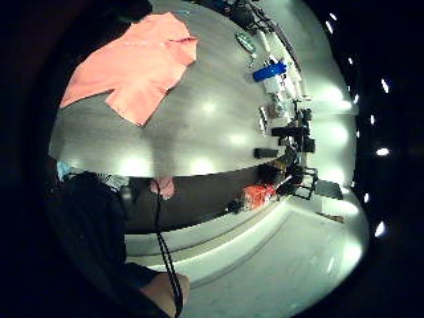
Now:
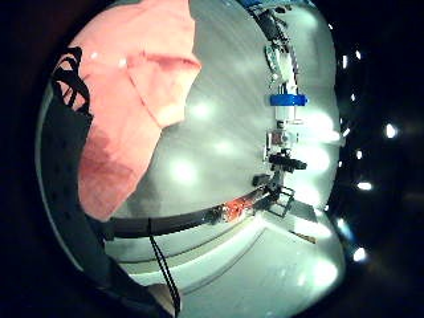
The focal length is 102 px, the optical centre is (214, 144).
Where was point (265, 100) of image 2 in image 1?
[248, 78]
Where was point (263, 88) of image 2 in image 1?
[242, 69]
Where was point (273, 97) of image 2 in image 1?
[256, 73]
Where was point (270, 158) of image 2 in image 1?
[273, 131]
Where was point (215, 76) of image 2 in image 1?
[187, 72]
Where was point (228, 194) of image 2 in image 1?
[225, 162]
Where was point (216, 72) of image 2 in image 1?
[188, 69]
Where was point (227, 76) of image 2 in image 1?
[197, 69]
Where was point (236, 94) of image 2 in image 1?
[209, 79]
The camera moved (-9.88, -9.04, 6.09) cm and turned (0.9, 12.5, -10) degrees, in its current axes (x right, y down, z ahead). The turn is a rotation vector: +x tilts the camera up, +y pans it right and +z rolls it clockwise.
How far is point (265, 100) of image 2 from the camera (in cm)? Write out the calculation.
Same point in image 1: (248, 78)
Lens distortion: too large to triangulate
Depth by eye: about 35.1 cm
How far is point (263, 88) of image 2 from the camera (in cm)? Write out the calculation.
Same point in image 1: (242, 69)
Lens distortion: too large to triangulate
Depth by eye: about 32.2 cm
